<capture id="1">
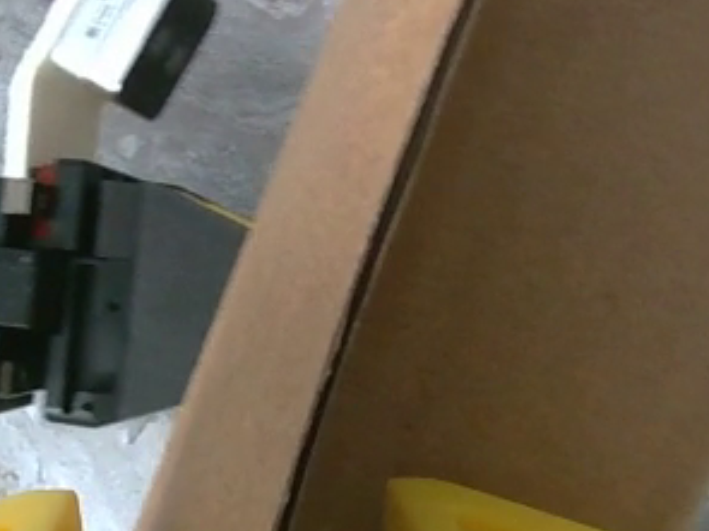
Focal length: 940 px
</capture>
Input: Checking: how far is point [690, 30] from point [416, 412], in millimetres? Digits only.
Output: 58
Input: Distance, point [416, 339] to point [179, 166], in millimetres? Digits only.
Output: 255
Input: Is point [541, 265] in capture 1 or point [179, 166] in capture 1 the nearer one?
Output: point [541, 265] in capture 1
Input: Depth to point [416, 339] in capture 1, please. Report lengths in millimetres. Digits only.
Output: 114
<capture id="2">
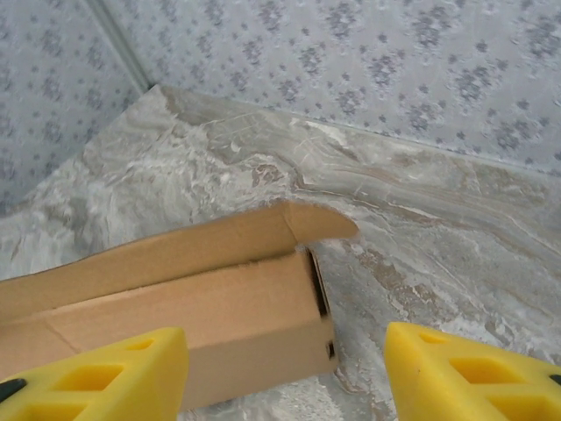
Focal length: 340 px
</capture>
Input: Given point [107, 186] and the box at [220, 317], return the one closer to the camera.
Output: box at [220, 317]
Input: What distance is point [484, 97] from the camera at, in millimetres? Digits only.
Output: 419
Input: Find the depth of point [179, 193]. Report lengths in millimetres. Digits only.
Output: 560
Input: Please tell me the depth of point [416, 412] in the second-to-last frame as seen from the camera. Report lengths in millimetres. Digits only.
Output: 114
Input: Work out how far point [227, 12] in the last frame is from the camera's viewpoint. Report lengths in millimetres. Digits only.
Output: 545
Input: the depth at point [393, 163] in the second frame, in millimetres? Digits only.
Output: 495
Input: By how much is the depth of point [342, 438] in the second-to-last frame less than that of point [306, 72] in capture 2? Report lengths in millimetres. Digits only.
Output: 436
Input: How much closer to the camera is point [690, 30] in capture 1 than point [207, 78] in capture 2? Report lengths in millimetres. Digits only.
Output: 588
